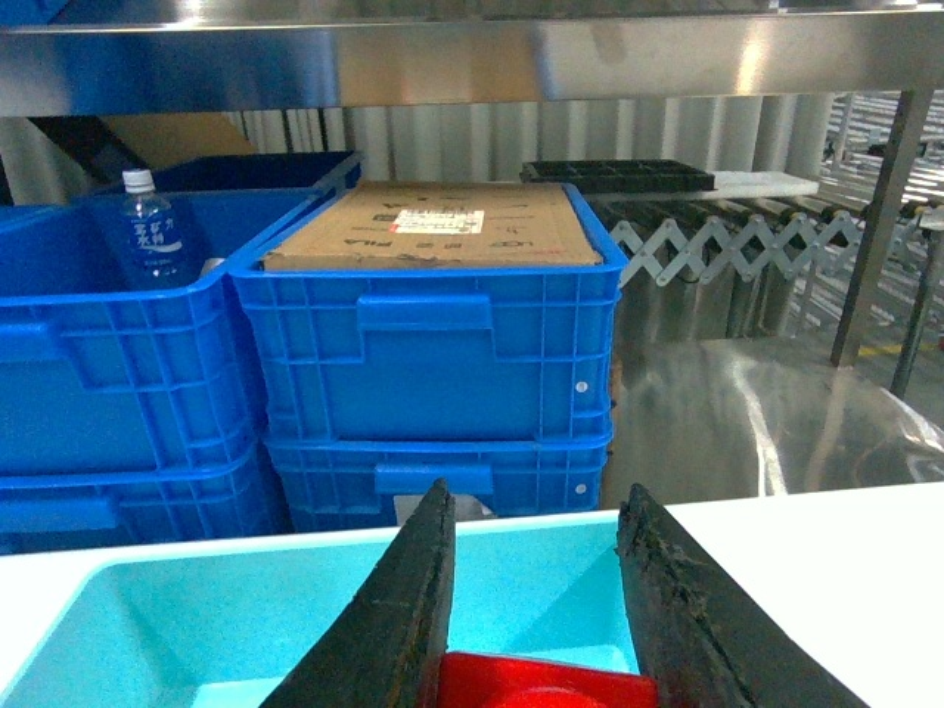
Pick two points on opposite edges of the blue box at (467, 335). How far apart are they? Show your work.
True size: about 29.5 cm
Edges: (266, 376), (614, 306)
Size in the image = sqrt((614 - 266)^2 + (376 - 306)^2) = 355 px
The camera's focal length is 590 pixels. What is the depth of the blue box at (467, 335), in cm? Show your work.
Distance from the camera = focal length * true size / size in the image = 590 * 29.5 / 355 = 49.0 cm
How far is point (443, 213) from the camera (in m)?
0.696
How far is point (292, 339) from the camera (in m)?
0.484
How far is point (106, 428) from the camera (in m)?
0.473
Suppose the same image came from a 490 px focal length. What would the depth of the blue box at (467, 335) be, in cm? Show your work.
Distance from the camera = focal length * true size / size in the image = 490 * 29.5 / 355 = 40.7 cm
